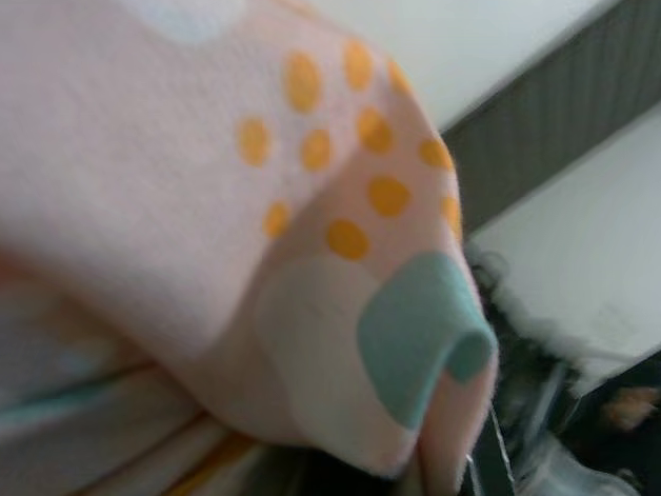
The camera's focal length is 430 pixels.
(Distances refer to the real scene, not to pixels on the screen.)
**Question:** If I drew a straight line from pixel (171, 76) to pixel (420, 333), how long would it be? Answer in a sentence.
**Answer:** In the real scene, pixel (171, 76) and pixel (420, 333) are separated by 8.2 cm, point to point.

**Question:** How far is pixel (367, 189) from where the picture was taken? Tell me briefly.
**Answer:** Pixel (367, 189) appears at a camera distance of 6.9 cm.

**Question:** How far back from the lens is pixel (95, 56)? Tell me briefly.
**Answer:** In camera coordinates, pixel (95, 56) has a depth of 9.7 cm.

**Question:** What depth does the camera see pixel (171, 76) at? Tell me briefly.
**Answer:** Pixel (171, 76) is at a depth of 10.1 cm.

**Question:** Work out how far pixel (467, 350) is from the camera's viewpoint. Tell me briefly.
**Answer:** Pixel (467, 350) appears at a camera distance of 6.4 cm.

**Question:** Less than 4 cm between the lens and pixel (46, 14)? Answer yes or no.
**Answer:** No.

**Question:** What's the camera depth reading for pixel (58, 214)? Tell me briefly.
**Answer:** Along the camera's viewing axis, pixel (58, 214) is 9.4 cm out.

